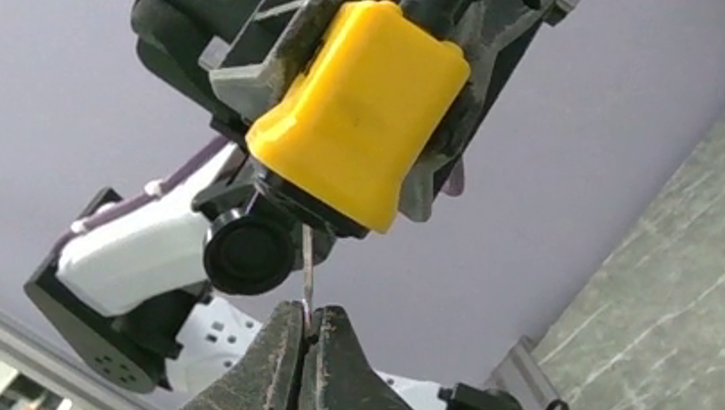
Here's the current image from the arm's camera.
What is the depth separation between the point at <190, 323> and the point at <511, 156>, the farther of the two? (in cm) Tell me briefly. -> 26.1 centimetres.
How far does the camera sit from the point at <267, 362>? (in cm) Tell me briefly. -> I'd say 10.7 centimetres.
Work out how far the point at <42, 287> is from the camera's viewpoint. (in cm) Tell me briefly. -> It's about 50.1 centimetres away.
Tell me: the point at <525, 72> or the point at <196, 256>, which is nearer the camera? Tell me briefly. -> That's the point at <196, 256>.
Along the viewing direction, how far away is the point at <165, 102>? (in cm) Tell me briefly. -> Close to 76.9 centimetres.
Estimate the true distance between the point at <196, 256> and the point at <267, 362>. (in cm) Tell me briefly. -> Straight line: 33.5 centimetres.
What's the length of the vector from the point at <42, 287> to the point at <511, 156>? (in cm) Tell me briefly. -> They're about 48.3 centimetres apart.
